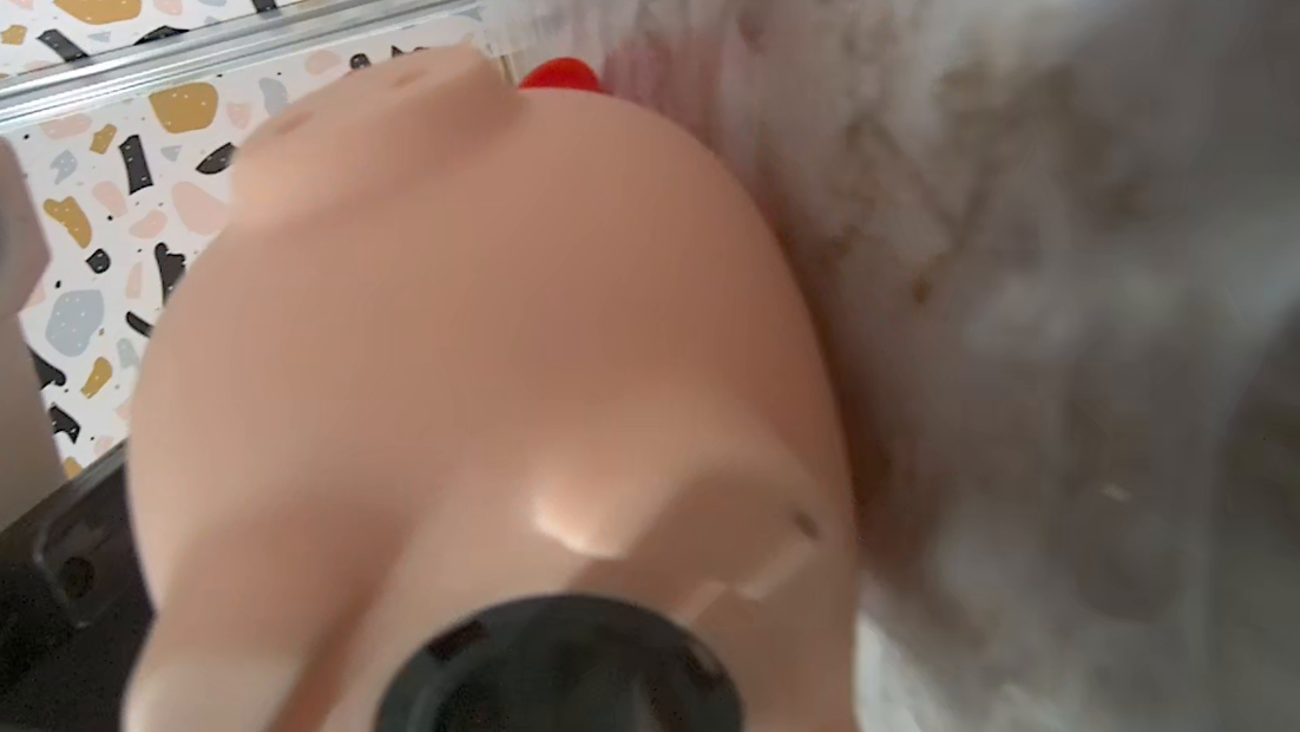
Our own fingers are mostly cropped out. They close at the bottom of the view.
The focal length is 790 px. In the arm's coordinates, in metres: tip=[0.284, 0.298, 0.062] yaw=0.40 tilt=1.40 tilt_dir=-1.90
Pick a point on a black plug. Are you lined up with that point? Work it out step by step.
Black plug: pixel (556, 721)
Going straight down, the gripper lands at: (572, 725)
Error right in the picture ≈ -0.003 m
Error up in the picture ≈ 0.006 m
Picture right, in the arm's axes = (cos(yaw), sin(yaw)) = (cos(0.40), sin(0.40)) = (0.921, 0.389)
Picture up, in the arm's axes = (-sin(yaw), cos(yaw)) = (-0.389, 0.921)
Move = error right · picture right + error up · picture up = -0.003 · (0.921, 0.389) + 0.006 · (-0.389, 0.921) = (-0.005, 0.004) m
New position = tip + move = (0.284, 0.298) + (-0.005, 0.004) = (0.279, 0.302) m
Length of the move = √((-0.005)² + 0.004²) = 0.006 m
Lined up (within 0.02 m)? 0.006 < 0.02, so yes
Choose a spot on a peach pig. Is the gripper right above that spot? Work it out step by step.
Peach pig: pixel (493, 367)
Going straight down, the gripper lands at: (572, 725)
Error right in the picture ≈ -0.038 m
Error up in the picture ≈ 0.023 m
Picture right, in the arm's axes = (cos(yaw), sin(yaw)) = (cos(0.40), sin(0.40)) = (0.921, 0.389)
Picture up, in the arm's axes = (-sin(yaw), cos(yaw)) = (-0.389, 0.921)
Move = error right · picture right + error up · picture up = -0.038 · (0.921, 0.389) + 0.023 · (-0.389, 0.921) = (-0.044, 0.006) m
New position = tip + move = (0.284, 0.298) + (-0.044, 0.006) = (0.240, 0.304) m
Length of the move = √((-0.044)² + 0.006²) = 0.044 m
Lined up (within 0.02 m)? 0.044 ≥ 0.02, so no
